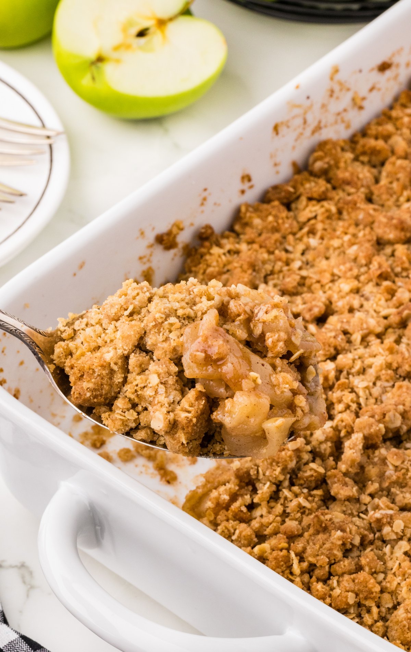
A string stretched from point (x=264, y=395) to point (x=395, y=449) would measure 9 centimeters.
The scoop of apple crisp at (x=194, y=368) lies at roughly 34 centimeters from the camera.
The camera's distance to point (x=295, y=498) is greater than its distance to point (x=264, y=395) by 5 centimeters.
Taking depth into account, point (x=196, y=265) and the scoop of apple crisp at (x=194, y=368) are 12 centimeters apart.
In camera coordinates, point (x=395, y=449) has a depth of 40 centimeters.
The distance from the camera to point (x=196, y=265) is 46 centimeters.
